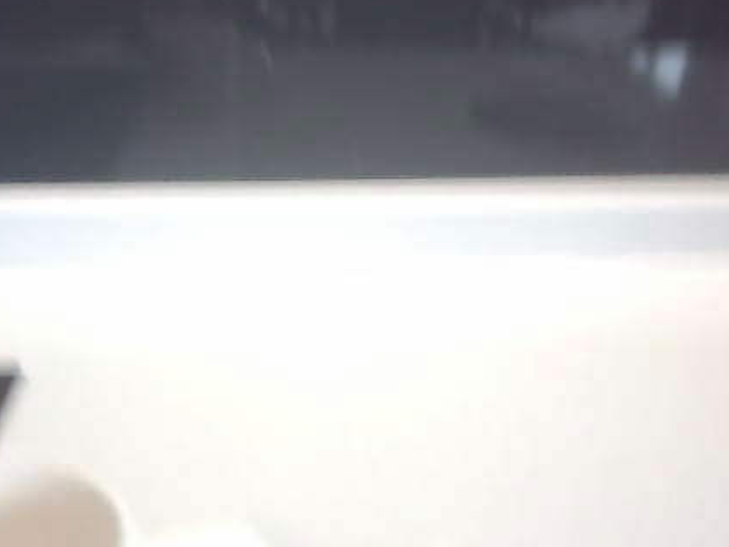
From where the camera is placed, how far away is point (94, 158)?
0.484 meters

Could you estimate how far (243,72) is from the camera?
0.475m

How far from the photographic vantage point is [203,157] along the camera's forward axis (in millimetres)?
492

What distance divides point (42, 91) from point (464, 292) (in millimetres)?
291

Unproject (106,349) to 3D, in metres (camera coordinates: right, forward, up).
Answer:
(-0.150, 0.451, -0.044)

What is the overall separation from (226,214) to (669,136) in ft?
0.945

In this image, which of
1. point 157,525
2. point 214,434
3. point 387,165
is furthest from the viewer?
point 387,165

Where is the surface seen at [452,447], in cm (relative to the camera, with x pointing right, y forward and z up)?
(4.3, 38.2, -8.4)

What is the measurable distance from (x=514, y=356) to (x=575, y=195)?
12.9 centimetres

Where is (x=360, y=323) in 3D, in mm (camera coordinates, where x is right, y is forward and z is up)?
(-3, 495, -32)

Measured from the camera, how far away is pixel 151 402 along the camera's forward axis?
40.4 centimetres

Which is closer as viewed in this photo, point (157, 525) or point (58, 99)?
point (157, 525)

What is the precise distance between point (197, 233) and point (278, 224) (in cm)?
5.2

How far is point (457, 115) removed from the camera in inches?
19.79

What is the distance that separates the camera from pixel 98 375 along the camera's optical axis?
16.73 inches

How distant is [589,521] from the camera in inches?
13.28

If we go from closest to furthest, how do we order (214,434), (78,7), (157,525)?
(157,525)
(214,434)
(78,7)

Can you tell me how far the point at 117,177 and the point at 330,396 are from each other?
0.199 metres

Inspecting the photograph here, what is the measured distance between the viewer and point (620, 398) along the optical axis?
429 mm

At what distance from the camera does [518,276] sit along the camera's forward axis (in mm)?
534

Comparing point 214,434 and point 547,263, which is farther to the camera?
point 547,263

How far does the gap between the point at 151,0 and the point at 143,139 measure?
8.0 cm

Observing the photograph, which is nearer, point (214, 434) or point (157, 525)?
point (157, 525)
